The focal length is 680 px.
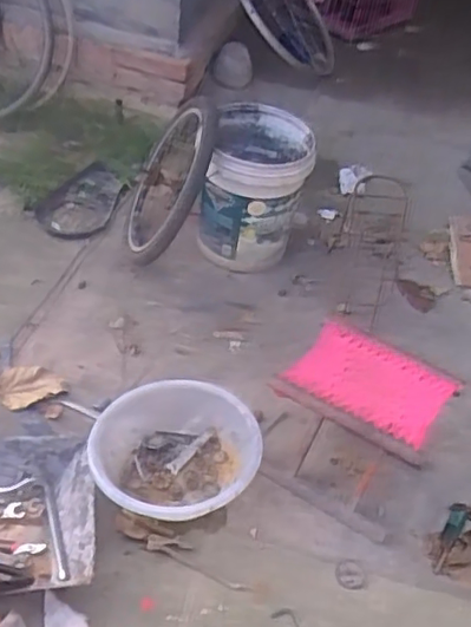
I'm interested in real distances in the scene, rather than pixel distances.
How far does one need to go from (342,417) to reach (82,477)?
1.731 feet

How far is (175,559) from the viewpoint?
4.303 feet

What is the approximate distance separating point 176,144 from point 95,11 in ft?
1.753

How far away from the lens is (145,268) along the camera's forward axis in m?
1.889

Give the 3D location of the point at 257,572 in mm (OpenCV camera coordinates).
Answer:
(44, 499, 1297)

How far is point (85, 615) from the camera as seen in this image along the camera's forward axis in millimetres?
1231

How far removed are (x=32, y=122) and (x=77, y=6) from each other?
1.322 ft

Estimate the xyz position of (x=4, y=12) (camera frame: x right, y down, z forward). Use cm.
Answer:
(-75.3, -98.0, 228.5)

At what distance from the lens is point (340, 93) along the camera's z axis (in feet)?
7.492

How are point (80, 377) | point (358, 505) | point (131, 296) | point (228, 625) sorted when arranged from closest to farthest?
1. point (228, 625)
2. point (358, 505)
3. point (80, 377)
4. point (131, 296)

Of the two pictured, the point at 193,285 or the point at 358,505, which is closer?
the point at 358,505

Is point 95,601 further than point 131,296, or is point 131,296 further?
point 131,296

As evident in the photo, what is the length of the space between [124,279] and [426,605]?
3.605 feet

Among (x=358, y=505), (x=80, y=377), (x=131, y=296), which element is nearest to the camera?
(x=358, y=505)

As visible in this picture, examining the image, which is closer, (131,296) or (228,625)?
(228,625)

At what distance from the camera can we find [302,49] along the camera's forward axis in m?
2.277

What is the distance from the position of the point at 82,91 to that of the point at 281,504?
62.93 inches

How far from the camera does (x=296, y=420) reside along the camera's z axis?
1.516 meters

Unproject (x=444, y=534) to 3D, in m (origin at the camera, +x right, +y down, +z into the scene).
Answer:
(0.428, 0.452, 1.364)

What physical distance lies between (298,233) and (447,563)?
104.3 centimetres

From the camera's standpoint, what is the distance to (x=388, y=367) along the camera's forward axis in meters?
1.317

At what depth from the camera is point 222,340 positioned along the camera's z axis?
1698mm

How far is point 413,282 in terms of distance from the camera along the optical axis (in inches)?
72.53
